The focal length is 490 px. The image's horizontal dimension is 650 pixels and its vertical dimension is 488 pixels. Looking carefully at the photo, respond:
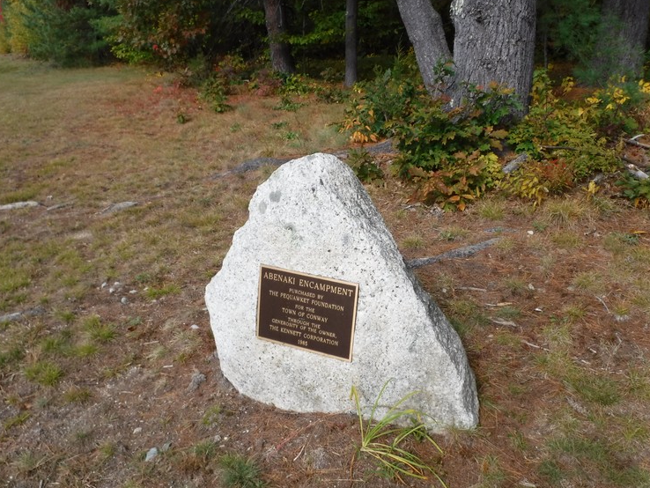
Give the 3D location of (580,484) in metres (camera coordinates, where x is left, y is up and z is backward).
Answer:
(-1.29, -1.21, -2.47)

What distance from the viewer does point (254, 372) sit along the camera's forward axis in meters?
3.10

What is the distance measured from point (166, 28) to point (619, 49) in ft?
31.4

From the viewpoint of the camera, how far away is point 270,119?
10.6 metres

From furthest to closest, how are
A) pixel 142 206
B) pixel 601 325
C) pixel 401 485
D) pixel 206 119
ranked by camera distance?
1. pixel 206 119
2. pixel 142 206
3. pixel 601 325
4. pixel 401 485

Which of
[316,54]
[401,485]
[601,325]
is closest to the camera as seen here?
[401,485]

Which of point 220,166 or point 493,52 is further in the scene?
point 220,166

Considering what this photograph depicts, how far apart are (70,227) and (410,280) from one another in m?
4.94

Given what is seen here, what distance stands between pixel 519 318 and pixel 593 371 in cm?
65

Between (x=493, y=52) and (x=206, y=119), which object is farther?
(x=206, y=119)

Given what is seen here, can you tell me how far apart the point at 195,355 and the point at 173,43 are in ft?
34.7

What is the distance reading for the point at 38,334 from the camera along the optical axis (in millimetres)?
3979

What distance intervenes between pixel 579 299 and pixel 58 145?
374 inches

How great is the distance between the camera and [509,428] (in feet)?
9.18

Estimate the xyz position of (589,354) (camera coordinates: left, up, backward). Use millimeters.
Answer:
(-1776, -742, -3295)

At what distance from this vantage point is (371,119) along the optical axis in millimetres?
6951

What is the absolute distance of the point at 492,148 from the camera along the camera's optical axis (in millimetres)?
6053

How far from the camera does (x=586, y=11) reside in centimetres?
877

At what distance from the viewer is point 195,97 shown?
12.9 m

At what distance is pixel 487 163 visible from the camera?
566cm

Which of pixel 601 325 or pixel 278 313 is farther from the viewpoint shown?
pixel 601 325

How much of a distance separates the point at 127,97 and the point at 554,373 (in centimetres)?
1370

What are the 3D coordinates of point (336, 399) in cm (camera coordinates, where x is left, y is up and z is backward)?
(-7, -93, -295)
